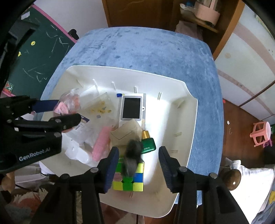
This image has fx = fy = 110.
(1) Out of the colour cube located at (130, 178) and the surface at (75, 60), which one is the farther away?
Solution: surface at (75, 60)
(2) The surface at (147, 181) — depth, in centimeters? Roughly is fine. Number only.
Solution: 21
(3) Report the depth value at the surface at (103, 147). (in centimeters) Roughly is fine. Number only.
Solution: 22
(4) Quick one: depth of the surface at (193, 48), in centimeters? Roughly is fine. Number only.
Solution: 32
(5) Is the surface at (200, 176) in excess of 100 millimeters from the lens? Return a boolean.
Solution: False
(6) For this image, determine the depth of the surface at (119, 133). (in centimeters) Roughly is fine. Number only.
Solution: 20
